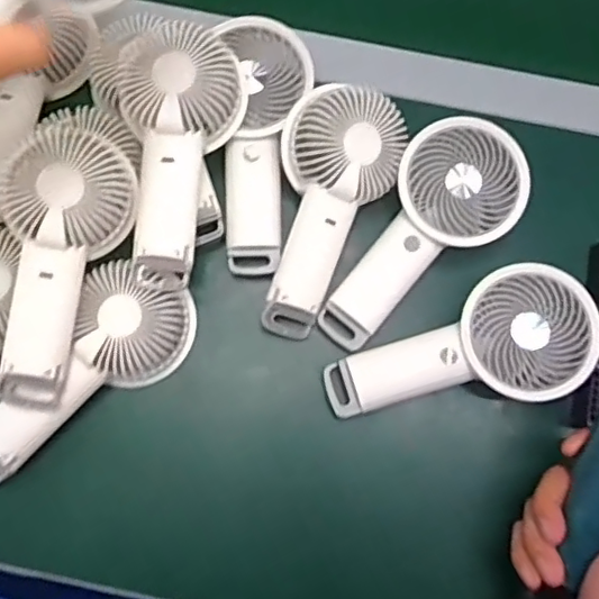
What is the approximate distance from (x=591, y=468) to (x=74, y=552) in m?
0.344

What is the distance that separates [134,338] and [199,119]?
154mm

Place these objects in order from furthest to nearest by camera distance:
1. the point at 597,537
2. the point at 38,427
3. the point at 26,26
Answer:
the point at 38,427 → the point at 597,537 → the point at 26,26

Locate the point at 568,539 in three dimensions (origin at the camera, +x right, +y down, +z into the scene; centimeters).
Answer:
(16.3, 14.6, 39.5)

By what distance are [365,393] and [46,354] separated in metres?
0.213

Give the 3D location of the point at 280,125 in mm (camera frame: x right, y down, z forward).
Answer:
(-14, -126, 459)

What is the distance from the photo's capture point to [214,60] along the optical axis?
420mm

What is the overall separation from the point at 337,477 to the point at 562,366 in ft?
0.564

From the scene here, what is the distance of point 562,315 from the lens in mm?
439

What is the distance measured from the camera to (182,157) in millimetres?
425

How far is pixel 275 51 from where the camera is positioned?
465 mm

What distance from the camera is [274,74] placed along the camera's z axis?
464mm

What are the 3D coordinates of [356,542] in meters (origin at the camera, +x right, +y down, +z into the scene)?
(0.040, 0.169, 0.452)

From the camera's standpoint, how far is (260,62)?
1.530 feet

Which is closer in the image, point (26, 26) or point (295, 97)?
point (26, 26)

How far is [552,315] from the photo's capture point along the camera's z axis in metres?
0.440

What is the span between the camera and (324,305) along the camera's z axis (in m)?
0.458

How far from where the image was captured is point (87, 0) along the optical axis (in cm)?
30.9

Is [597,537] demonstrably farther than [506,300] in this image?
No

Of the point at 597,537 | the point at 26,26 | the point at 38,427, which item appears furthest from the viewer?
the point at 38,427

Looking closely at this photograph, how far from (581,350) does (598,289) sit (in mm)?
57

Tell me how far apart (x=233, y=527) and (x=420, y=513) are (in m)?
0.132
